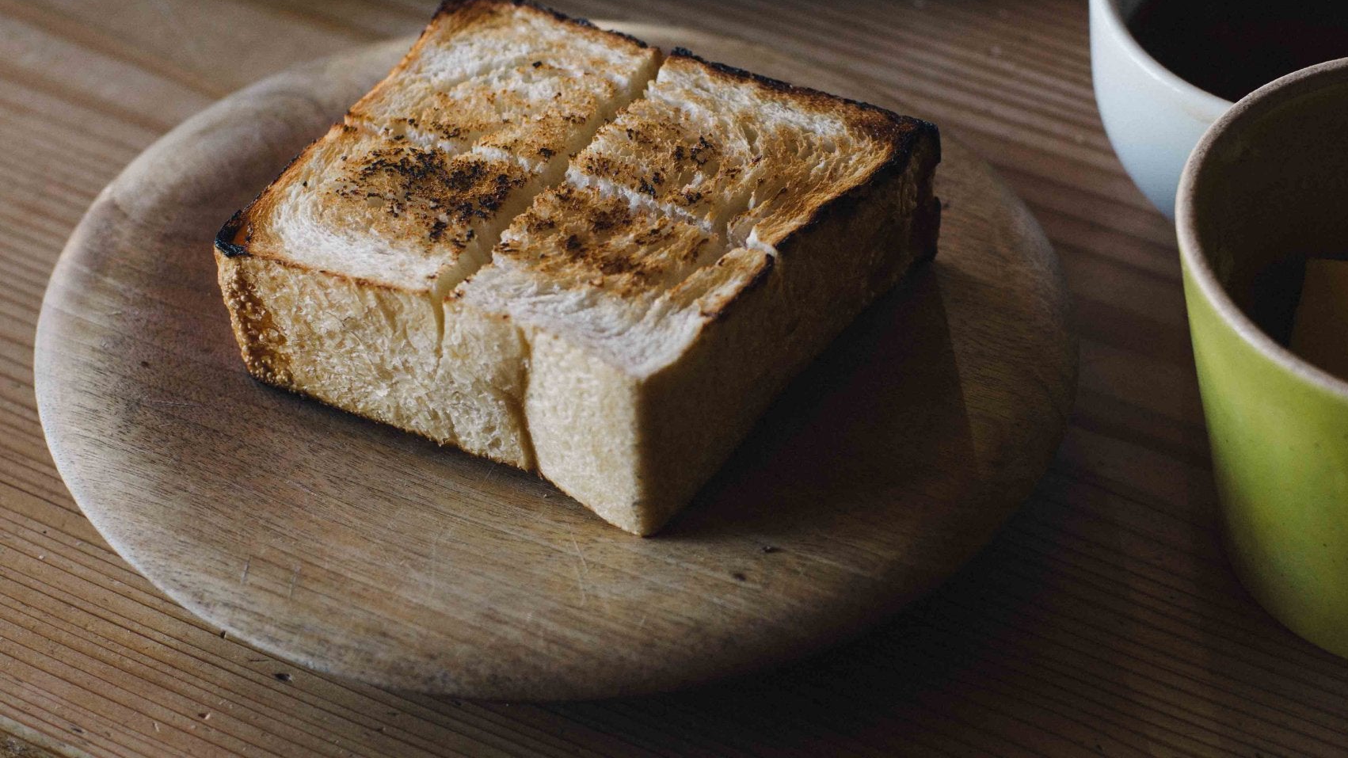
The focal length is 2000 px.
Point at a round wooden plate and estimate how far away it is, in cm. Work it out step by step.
Pixel: (494, 531)
Edges: (43, 420), (1041, 468)
Size in pixels = sqrt((1041 - 43)^2 + (468 - 420)^2) = 999 px
Actual size: about 19.2 cm
Depth = focal length * actual size / size in pixels = 2000 * 19.2 / 999 = 38.4 cm
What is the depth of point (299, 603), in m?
0.36
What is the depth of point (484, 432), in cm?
38.8
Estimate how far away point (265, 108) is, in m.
0.46
